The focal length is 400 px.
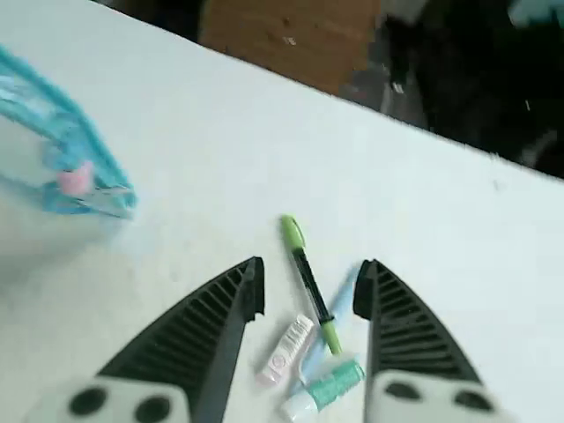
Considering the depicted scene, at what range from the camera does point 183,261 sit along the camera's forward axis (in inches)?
13.23

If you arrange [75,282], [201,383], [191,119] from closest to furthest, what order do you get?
[201,383] < [75,282] < [191,119]

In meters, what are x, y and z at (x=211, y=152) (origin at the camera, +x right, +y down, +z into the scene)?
(-0.066, -0.055, 0.400)

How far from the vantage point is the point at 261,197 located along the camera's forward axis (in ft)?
1.263

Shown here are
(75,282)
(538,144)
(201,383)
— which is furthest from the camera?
(538,144)

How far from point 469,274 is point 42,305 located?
0.374 meters

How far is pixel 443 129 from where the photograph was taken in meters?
1.627

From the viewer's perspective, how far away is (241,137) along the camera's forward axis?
0.418 metres

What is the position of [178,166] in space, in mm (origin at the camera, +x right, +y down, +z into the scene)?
(-95, -38, 383)

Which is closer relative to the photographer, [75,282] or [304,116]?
[75,282]

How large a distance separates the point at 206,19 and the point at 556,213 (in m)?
1.098

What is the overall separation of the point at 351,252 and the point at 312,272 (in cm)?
4.6

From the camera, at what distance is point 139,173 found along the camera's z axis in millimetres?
370

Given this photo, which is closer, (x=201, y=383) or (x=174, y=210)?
(x=201, y=383)

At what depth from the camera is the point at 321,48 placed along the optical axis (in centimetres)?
125.0

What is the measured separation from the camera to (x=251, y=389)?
0.975 feet

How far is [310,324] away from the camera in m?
0.330

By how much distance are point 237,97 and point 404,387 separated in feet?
1.338

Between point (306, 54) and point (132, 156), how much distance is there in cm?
102.2

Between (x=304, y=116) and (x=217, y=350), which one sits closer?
(x=217, y=350)

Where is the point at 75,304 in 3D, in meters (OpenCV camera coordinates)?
(-0.151, 0.073, 0.301)

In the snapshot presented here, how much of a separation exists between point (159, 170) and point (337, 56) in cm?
103.8

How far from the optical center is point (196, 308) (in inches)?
4.21
